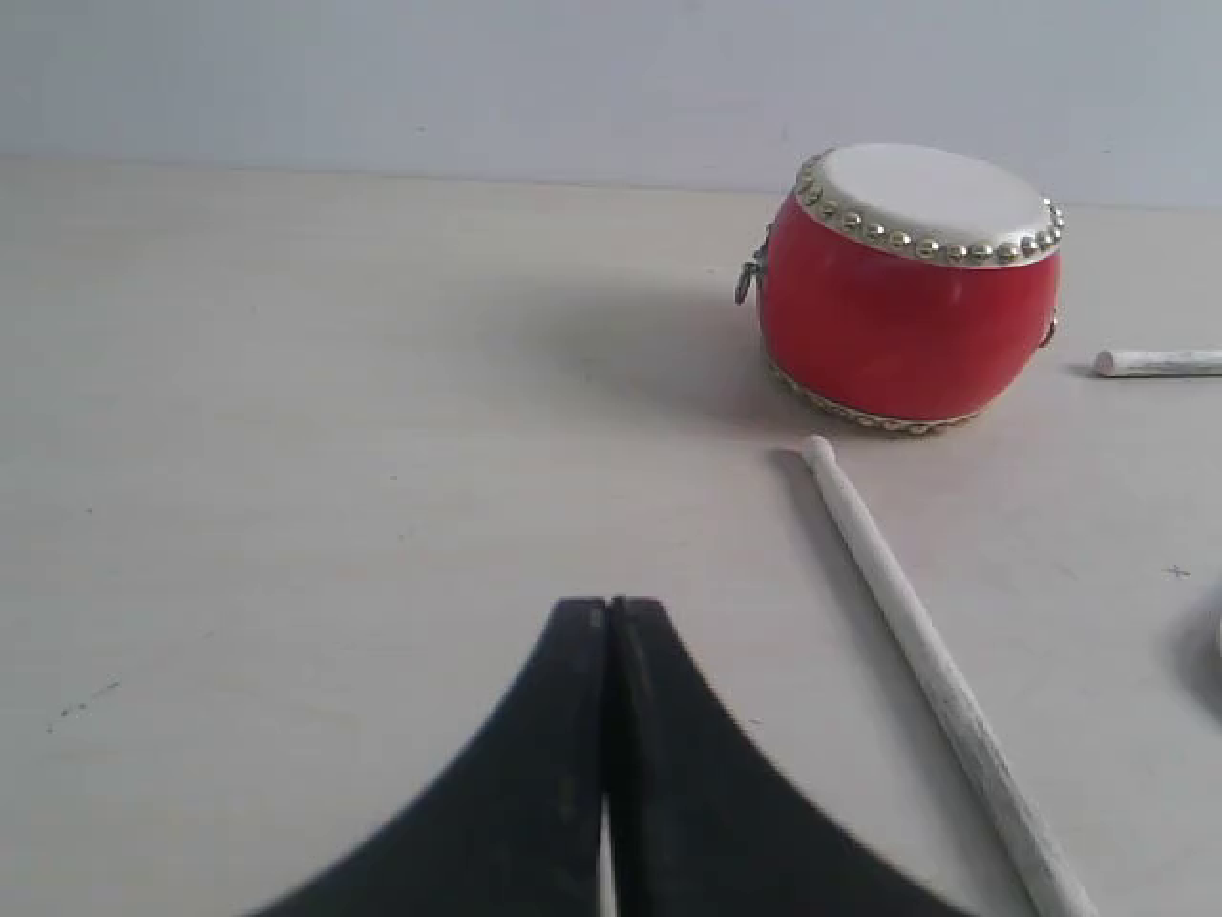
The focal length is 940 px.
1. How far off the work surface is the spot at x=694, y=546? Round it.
Roughly 0 centimeters
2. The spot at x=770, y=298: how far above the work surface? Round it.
Roughly 5 centimeters
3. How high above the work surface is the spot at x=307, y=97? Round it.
Roughly 5 centimeters
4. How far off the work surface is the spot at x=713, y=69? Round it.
Roughly 9 centimeters
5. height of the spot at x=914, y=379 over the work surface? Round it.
Roughly 4 centimeters
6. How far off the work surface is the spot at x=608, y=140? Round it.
Roughly 3 centimeters
